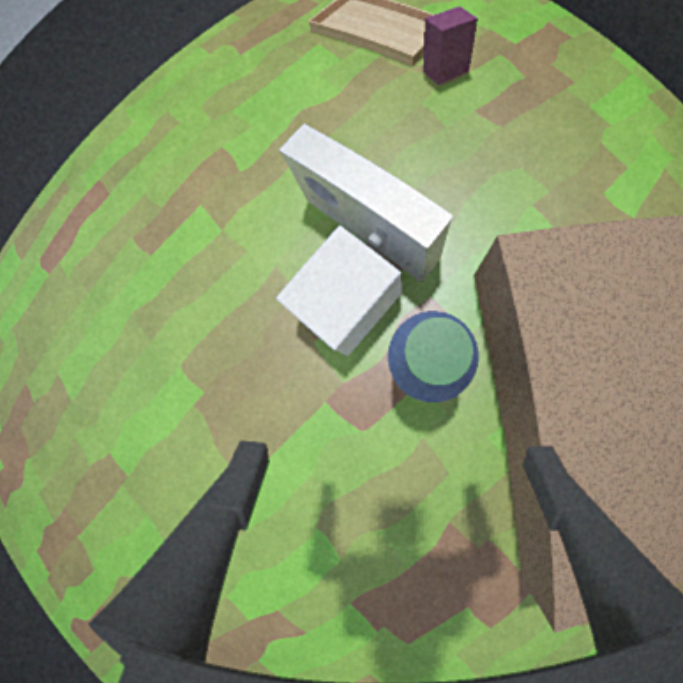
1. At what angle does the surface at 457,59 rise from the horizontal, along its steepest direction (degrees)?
90
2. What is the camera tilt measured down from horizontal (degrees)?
79
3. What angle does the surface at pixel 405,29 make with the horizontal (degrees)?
0
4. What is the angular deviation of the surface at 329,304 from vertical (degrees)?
90
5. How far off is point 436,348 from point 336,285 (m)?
0.090
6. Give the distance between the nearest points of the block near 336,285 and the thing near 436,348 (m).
0.023
